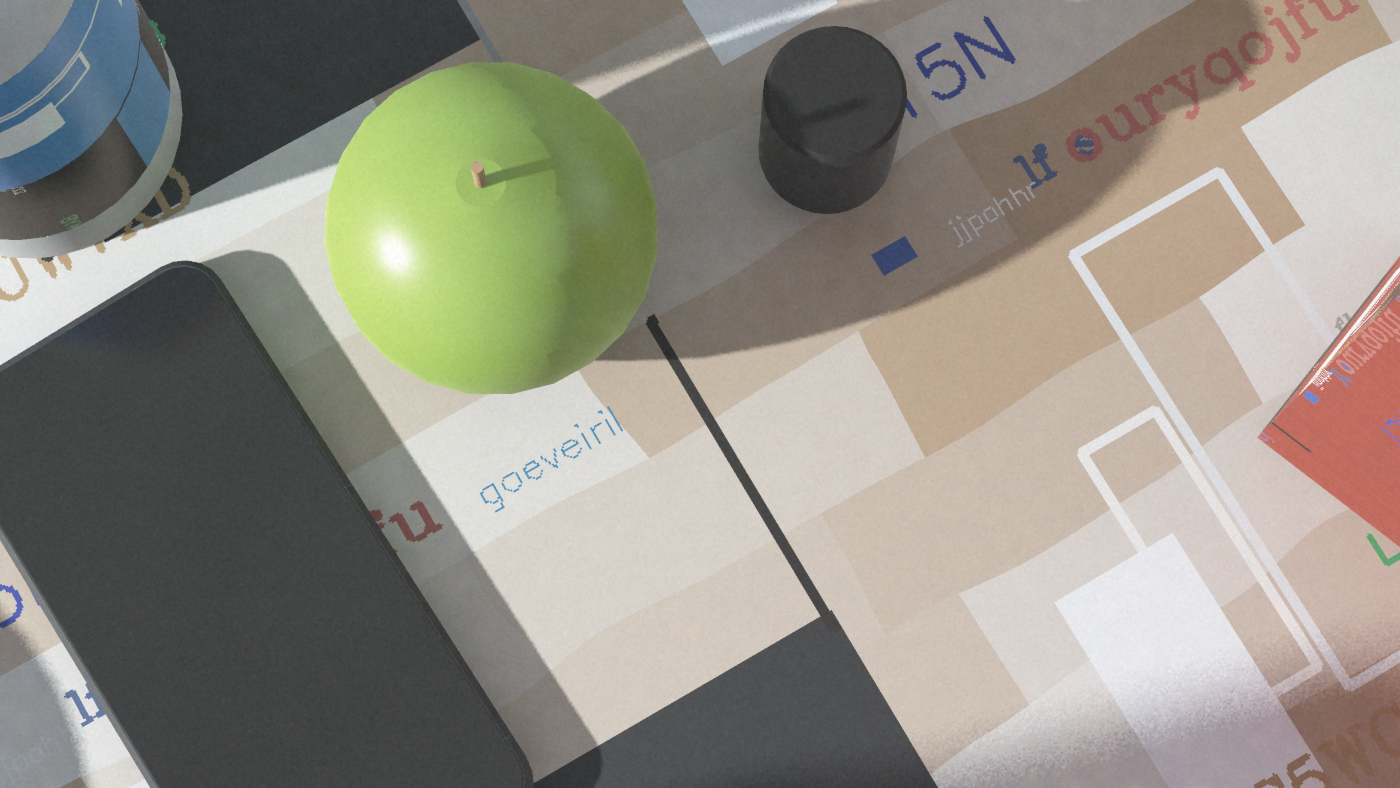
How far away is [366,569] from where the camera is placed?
57.5 centimetres

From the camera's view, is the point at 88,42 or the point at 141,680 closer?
the point at 88,42

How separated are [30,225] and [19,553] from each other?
72mm

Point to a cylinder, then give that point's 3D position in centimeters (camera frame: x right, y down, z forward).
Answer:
(830, 119), at (2.8, -5.9, 56.6)

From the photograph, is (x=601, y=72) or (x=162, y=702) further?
(x=601, y=72)

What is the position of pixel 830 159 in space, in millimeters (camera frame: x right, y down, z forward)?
(28, -50, 564)

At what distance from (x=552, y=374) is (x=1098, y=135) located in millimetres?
144

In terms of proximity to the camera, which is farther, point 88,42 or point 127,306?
point 127,306

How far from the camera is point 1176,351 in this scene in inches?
23.44

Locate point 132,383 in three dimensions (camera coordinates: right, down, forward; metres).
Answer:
(-0.126, -0.002, 0.584)

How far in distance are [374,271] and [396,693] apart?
94 mm

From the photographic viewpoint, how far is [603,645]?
0.58 m

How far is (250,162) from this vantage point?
60.4 cm

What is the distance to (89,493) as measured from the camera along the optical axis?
57.8 centimetres

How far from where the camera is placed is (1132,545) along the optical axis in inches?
23.04

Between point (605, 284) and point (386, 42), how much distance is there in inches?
4.06

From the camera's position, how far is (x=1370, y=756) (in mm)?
575

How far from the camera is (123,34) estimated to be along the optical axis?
1.785 feet
